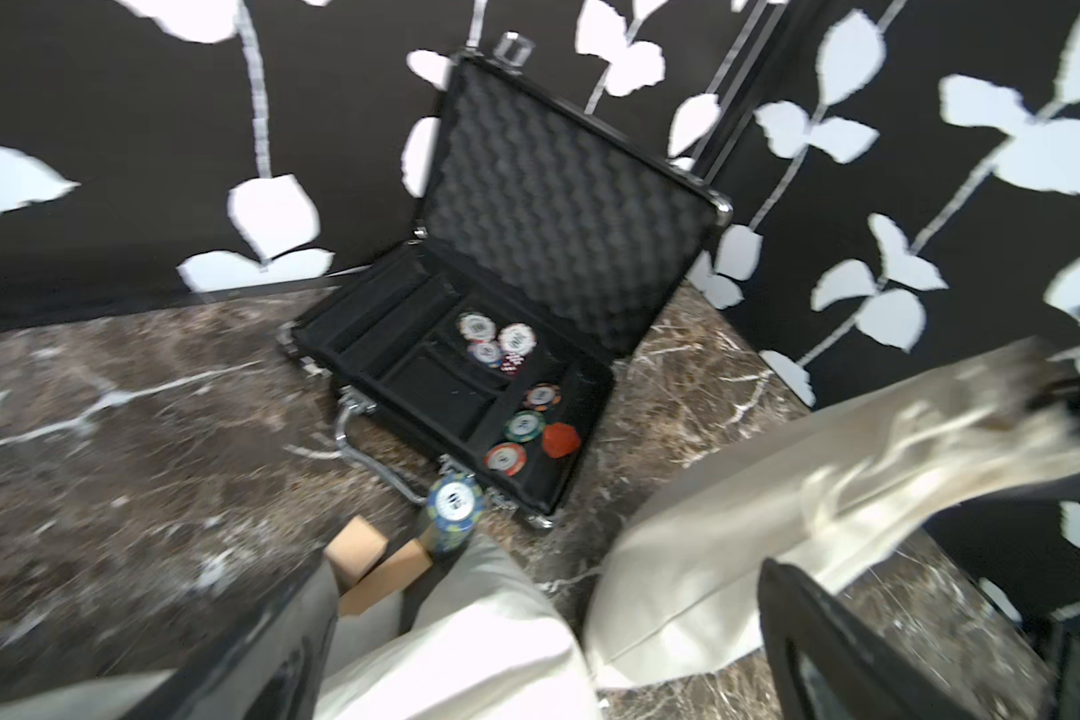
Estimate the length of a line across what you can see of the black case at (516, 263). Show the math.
True size ≈ 32.3 cm
Opposite edges: (409, 442), (601, 124)
Size in the image = √((601 − 409)² + (442 − 124)²) = 371 px
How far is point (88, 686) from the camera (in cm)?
20.2
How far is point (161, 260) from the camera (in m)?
0.429
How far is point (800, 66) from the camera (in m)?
0.668
